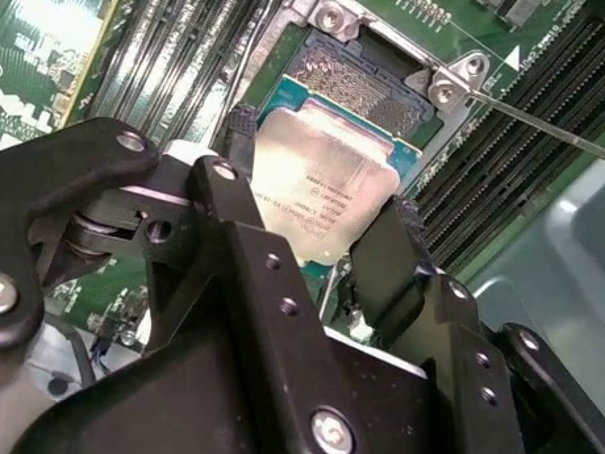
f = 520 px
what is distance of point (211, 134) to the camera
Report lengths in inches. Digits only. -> 7.3
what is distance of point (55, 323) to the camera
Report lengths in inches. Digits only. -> 8.8
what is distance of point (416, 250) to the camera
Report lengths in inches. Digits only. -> 5.3
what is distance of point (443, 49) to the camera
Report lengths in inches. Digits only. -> 6.8
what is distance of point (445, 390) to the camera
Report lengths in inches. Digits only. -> 3.4
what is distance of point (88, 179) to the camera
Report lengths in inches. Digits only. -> 3.4
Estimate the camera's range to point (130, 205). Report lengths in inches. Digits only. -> 3.9
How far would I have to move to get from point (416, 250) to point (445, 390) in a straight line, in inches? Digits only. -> 2.0
